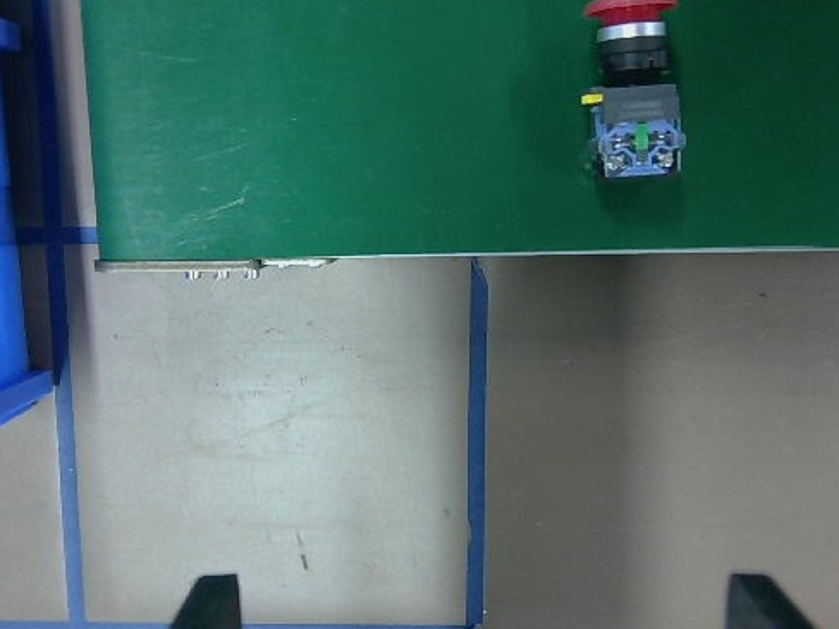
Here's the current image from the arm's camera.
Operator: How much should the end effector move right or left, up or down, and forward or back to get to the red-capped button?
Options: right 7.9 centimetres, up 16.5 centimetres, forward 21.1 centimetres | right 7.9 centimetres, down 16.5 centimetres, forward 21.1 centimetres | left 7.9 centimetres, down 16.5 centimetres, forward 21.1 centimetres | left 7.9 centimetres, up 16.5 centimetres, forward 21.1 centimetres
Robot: right 7.9 centimetres, up 16.5 centimetres, forward 21.1 centimetres
